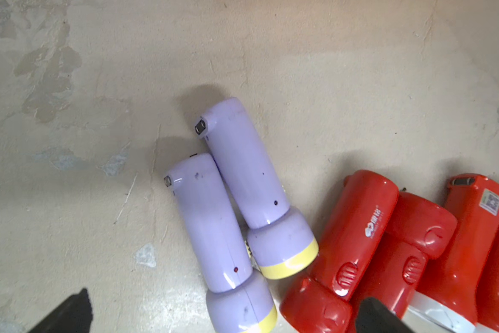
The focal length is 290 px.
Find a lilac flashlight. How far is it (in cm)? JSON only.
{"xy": [282, 243], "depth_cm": 18.9}
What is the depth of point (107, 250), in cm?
21.4
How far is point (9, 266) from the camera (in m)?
0.205
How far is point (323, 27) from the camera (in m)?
0.243
